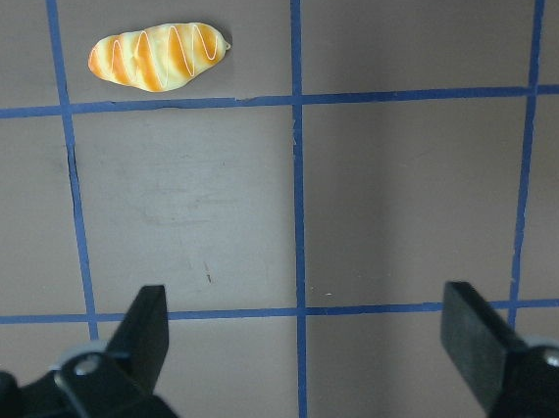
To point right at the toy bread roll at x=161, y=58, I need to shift 4.8 in left and 3.8 in up.
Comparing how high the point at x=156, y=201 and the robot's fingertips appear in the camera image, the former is higher.
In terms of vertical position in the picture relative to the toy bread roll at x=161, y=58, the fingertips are further down.
